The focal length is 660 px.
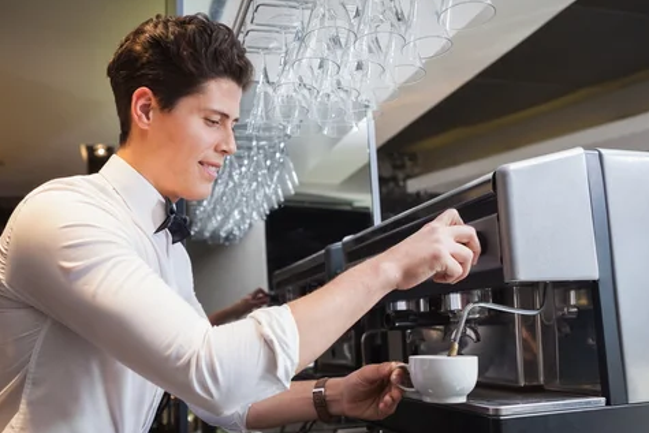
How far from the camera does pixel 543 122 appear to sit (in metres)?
3.29

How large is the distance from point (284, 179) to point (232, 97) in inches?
43.9

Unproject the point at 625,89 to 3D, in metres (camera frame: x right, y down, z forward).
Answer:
(1.37, -0.58, 3.08)

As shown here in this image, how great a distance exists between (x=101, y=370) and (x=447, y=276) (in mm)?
472

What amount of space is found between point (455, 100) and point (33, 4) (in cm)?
179

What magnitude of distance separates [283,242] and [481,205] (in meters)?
1.31

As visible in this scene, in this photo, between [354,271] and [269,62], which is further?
[269,62]

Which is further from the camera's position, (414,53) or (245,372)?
(414,53)

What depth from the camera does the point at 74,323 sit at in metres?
0.74

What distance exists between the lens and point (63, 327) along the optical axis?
834mm

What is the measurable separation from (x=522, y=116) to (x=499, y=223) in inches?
101

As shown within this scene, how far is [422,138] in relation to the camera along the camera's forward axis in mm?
3248

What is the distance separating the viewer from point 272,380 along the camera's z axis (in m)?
0.72

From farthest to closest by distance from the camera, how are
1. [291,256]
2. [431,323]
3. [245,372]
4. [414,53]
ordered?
[291,256] → [414,53] → [431,323] → [245,372]

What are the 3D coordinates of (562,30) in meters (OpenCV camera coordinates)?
(0.90, -0.70, 2.54)

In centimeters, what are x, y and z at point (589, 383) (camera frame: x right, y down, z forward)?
(39, 24, 97)

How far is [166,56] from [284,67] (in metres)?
0.48

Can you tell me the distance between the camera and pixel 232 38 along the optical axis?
1006 mm

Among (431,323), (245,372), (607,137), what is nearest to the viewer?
(245,372)

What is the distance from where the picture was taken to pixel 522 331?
1047 millimetres

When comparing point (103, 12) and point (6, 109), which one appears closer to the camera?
point (103, 12)

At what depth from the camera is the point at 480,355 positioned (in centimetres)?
118

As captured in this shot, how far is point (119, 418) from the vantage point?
88 centimetres
